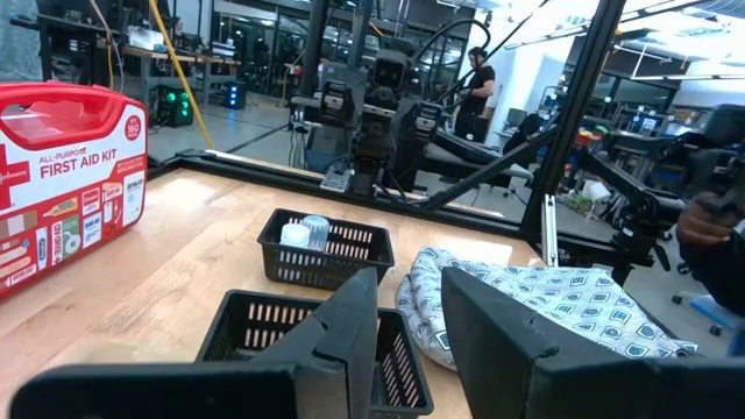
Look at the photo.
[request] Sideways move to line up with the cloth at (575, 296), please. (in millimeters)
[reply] right 242
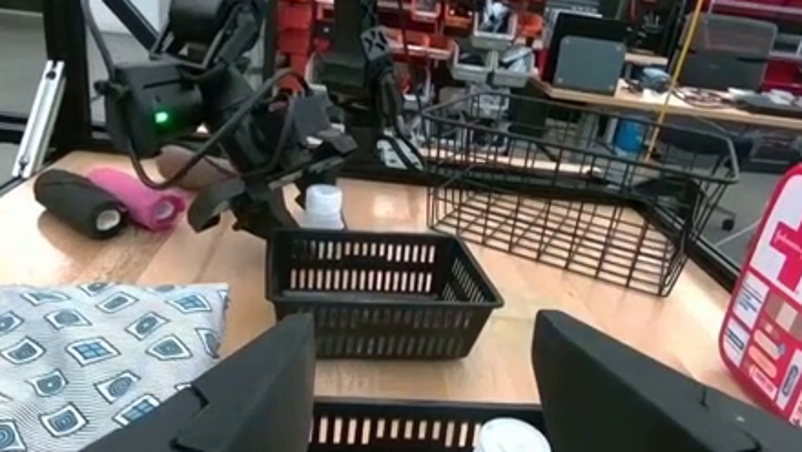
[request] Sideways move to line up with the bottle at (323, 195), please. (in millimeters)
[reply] left 53
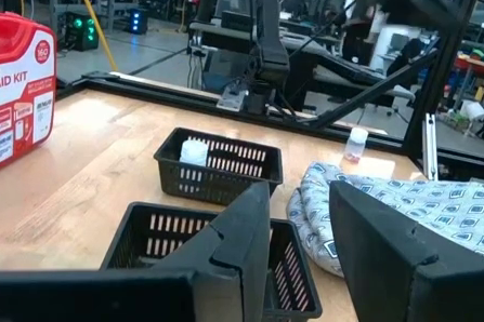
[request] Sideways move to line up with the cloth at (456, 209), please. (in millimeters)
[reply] right 243
